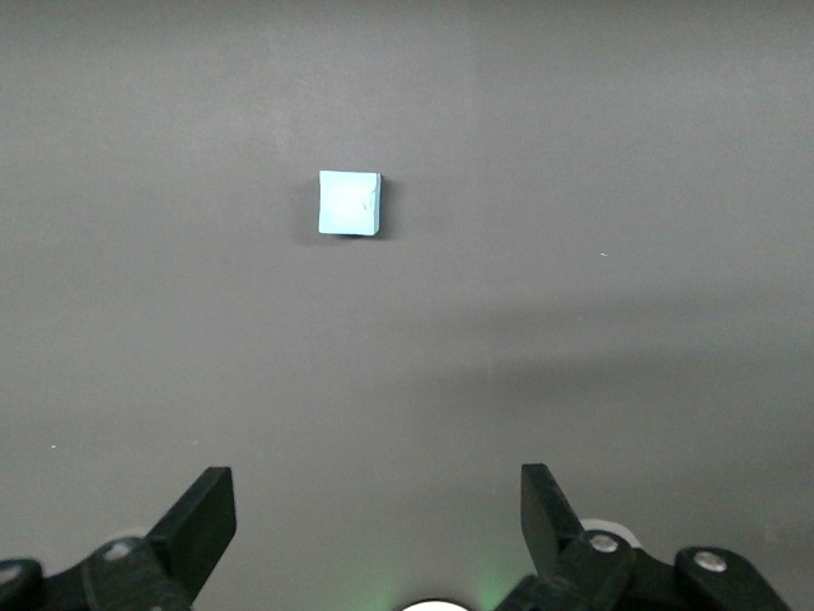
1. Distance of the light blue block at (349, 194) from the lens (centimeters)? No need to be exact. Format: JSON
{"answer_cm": 51}
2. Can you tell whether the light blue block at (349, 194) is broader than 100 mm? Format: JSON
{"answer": false}
